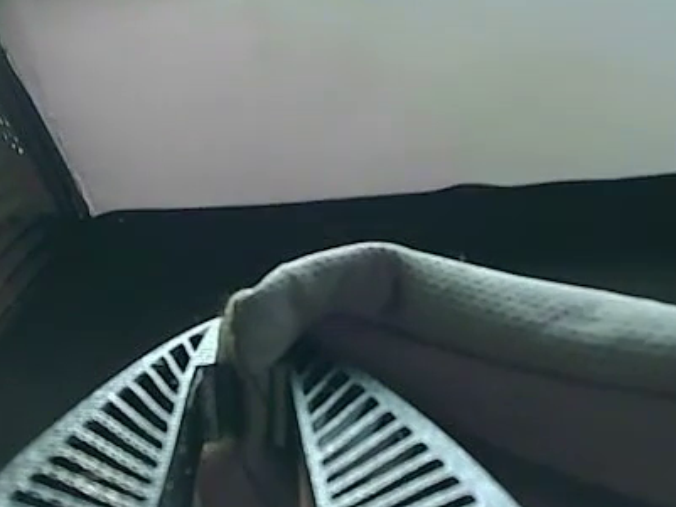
Q: Which of the point at (x=117, y=293) and the point at (x=166, y=391) is at the greater distance from the camera?
A: point at (x=117, y=293)
Q: Give the 3D distance separating the point at (x=42, y=122) and the point at (x=137, y=415). In meters, please. Number only.
A: 0.739
Q: Find the distance between the point at (x=137, y=415) and the camera. In meters, please. Number only.
A: 0.106
Q: For the log: distance between the point at (x=95, y=12) and the point at (x=41, y=81) (meters)? Number only.
A: 0.110
Q: How far is the point at (x=661, y=73) from where the picture was taken (meters)? Number only.
A: 0.604
Q: Would you say the point at (x=41, y=81) lies more than 2 metres from where the camera is?
A: Nope
Q: 1.5 metres: is the point at (x=42, y=122) farther than that from the camera?
A: Nope
